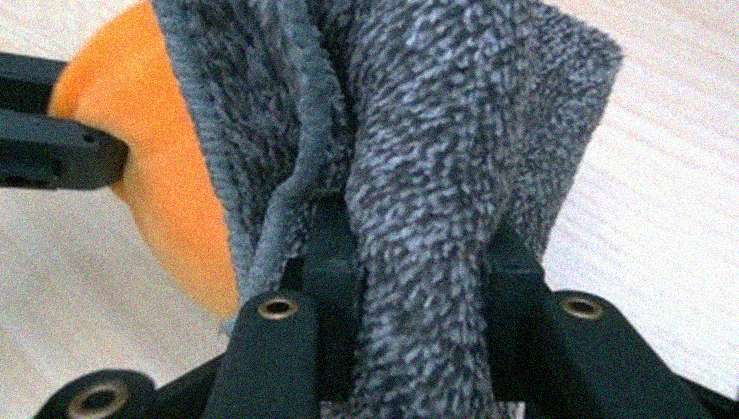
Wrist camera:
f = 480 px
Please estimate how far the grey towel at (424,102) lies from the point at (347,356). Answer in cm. 4.1
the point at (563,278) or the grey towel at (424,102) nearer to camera grey towel at (424,102)
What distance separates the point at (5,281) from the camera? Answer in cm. 22.7
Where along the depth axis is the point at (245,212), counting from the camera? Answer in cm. 9.4
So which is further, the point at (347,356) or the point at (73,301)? point at (73,301)
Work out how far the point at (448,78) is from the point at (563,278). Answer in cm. 15.8
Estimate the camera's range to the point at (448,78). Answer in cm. 7.1
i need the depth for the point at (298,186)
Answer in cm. 8.8
